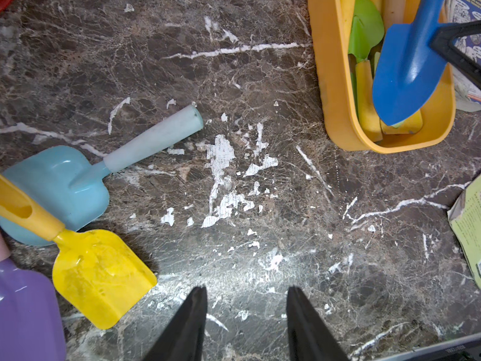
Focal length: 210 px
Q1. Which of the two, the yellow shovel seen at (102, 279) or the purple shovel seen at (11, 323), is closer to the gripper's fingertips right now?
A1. The yellow shovel.

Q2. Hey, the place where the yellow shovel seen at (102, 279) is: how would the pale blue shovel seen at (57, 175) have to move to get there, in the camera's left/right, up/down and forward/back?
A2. Right: 31 mm, down: 100 mm, forward: 17 mm.

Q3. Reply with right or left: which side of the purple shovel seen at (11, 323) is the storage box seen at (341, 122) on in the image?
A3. Right.

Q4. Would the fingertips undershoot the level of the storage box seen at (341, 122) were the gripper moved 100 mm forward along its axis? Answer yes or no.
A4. Yes.

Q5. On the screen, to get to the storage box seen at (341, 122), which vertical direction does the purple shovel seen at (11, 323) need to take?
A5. Up.

